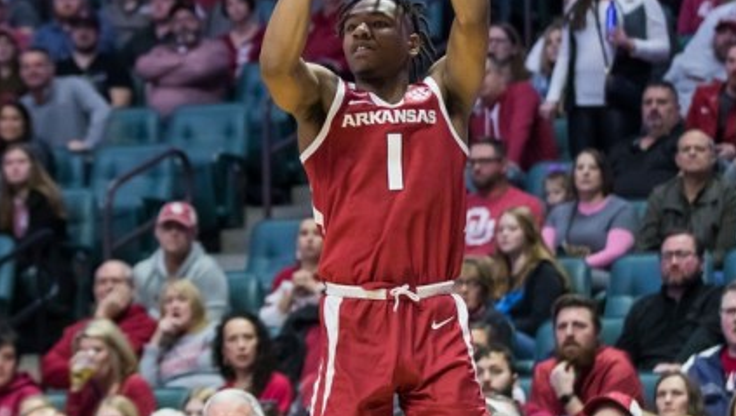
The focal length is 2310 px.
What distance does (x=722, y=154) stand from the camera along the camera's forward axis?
12748 millimetres

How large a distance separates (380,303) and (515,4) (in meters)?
8.88

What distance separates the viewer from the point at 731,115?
1307 centimetres

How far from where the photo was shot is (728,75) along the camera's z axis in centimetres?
1319

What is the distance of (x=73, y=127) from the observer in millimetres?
14962

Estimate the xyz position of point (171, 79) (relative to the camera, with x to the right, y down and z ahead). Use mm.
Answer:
(-1280, -839, 15062)

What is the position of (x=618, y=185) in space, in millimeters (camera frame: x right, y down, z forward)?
(1405, -126, 13087)

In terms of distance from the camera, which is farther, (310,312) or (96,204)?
(96,204)

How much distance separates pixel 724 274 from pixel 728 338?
1181 mm

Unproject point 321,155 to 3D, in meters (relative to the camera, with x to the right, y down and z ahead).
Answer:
(-0.13, -0.15, 6.57)

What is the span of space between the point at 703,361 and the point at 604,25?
3447 millimetres

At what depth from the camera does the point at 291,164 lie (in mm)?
14771

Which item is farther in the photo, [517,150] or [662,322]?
[517,150]

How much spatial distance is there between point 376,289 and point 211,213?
7.89 meters

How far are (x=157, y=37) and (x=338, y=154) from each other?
9.15 metres

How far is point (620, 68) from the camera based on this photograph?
1377 cm

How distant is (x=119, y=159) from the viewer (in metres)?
14.4

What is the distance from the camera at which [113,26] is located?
16177mm

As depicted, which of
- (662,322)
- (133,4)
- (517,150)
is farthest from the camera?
(133,4)

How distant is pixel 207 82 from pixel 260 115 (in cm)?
49

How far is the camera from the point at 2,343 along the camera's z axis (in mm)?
12012

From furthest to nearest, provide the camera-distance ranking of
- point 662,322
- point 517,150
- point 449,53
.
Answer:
1. point 517,150
2. point 662,322
3. point 449,53

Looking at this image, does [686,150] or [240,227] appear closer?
[686,150]
